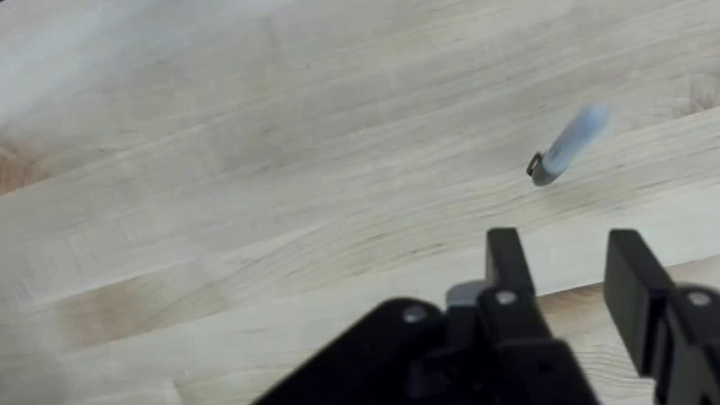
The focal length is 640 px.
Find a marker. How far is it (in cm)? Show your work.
Pixel: (573, 143)
Opposite edges: (531, 180), (606, 108)
Size in the image = sqrt((606 - 531)**2 + (180 - 108)**2) = 104 px
Actual size ~ 5.8 cm
Depth = focal length * actual size / size in the image = 640 * 5.8 / 104 = 35.7 cm
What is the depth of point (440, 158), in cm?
38.0
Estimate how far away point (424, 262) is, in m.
0.407
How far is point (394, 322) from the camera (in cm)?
11.6
